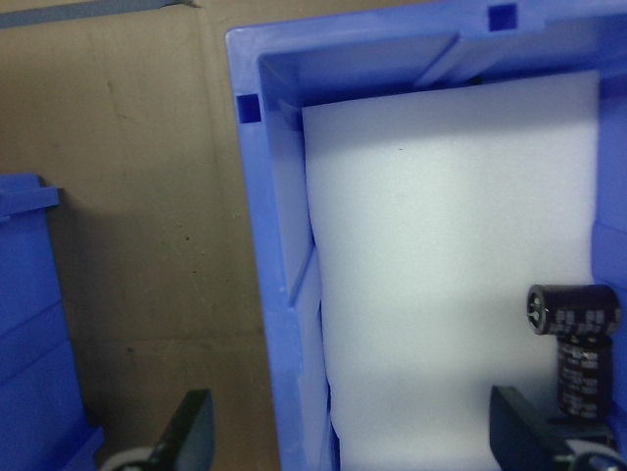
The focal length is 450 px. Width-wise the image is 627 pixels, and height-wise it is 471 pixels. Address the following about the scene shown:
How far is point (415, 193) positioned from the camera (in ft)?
0.83

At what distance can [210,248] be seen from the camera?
1.000 feet

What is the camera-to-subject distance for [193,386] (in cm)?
32.7

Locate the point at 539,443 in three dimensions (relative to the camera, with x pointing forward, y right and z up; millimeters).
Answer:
(115, 57, -53)

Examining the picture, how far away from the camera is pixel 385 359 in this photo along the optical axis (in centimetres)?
27.5

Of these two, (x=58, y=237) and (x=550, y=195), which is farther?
(x=58, y=237)

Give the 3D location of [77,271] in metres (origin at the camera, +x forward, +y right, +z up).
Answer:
(0.318, -0.168, -0.026)

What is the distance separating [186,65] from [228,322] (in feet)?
0.56

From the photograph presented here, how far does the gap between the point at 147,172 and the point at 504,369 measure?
256mm

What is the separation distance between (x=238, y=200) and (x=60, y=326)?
15.8cm

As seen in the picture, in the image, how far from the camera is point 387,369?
0.907 ft

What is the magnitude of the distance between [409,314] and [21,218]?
0.25 metres

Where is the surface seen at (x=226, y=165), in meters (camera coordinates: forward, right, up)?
(0.292, -0.058, 0.045)

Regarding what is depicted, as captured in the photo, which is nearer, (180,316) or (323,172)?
(323,172)

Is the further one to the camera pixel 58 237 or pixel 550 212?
pixel 58 237

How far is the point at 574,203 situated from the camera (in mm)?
248

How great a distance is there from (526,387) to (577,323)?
56mm

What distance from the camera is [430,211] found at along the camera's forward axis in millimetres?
255

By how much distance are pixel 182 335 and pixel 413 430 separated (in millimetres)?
169

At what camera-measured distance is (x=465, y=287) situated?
0.862ft

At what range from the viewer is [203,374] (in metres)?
0.33
